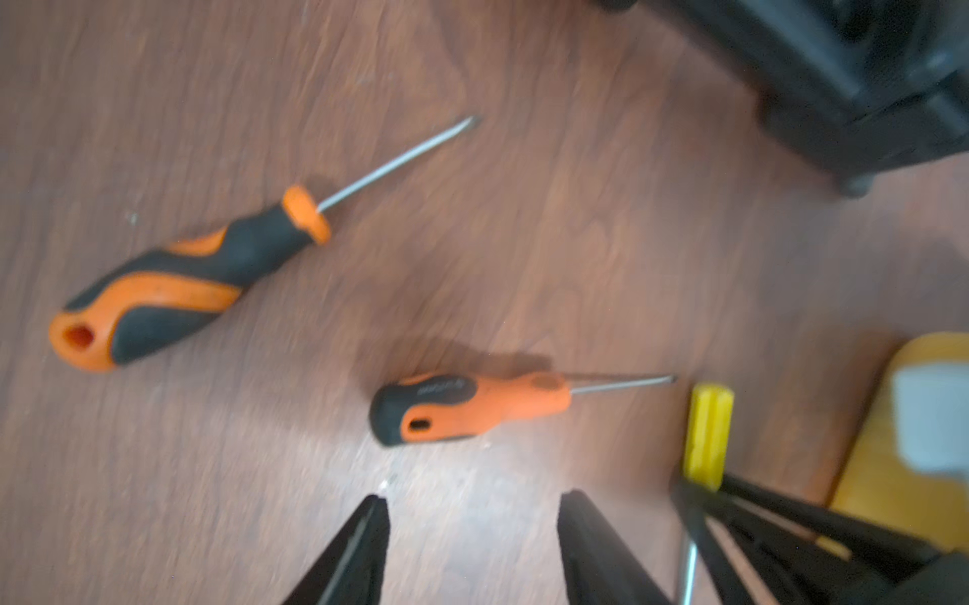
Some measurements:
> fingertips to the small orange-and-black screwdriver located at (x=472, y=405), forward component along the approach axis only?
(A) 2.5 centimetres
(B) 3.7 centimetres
B
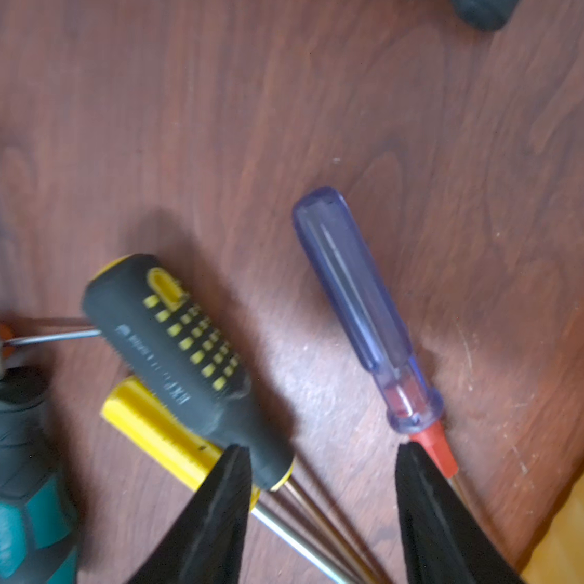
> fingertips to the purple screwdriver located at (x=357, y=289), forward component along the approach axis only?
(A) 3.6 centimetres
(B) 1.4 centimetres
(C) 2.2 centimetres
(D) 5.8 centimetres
A
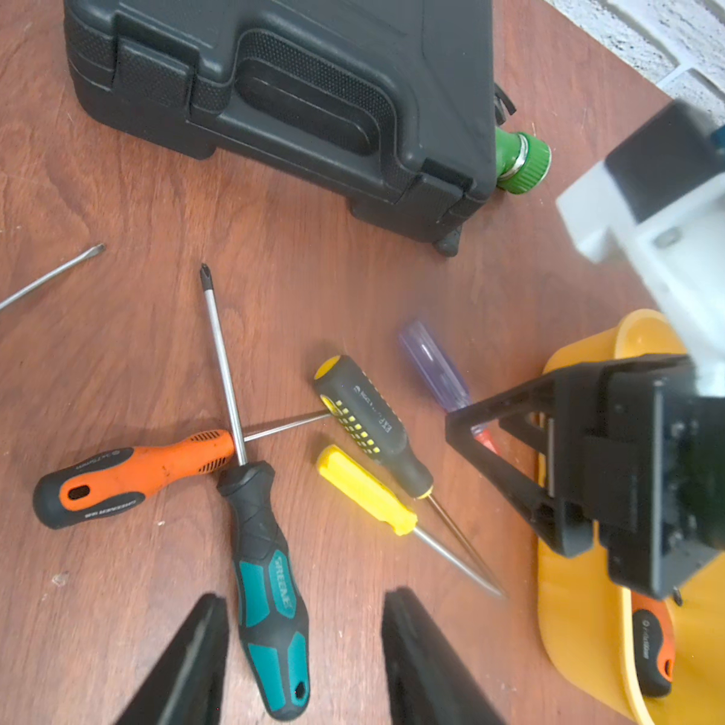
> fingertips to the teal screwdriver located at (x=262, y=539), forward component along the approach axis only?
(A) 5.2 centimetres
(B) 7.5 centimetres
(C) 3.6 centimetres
B
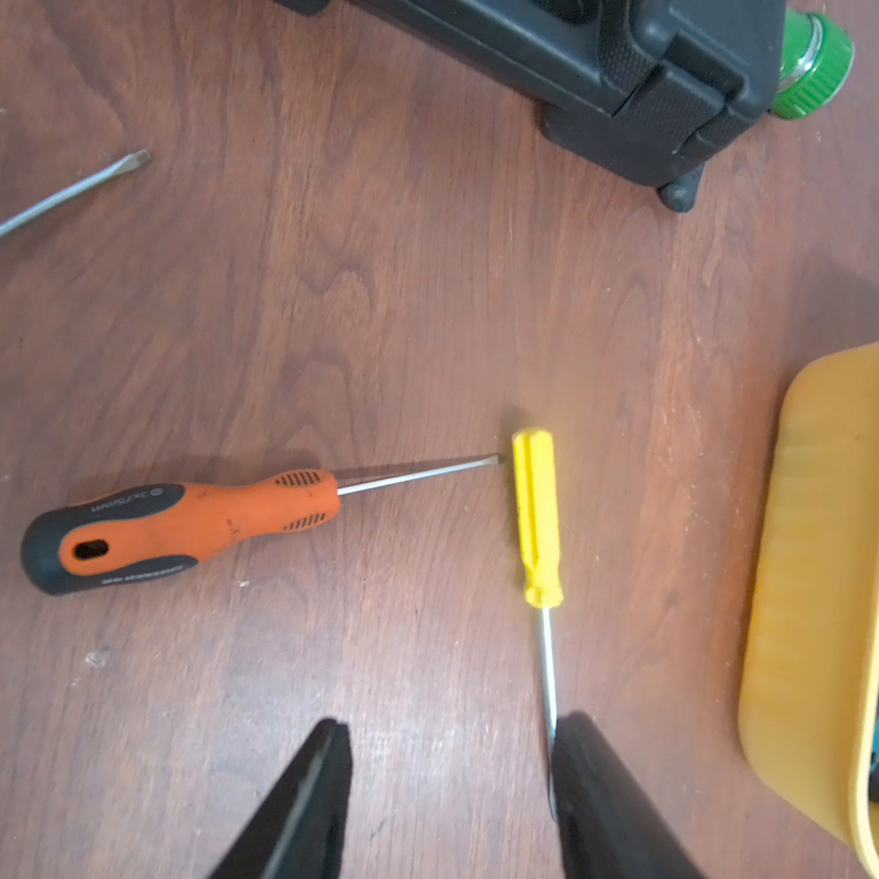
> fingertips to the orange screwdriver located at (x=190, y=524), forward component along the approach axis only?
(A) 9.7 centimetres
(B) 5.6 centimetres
B
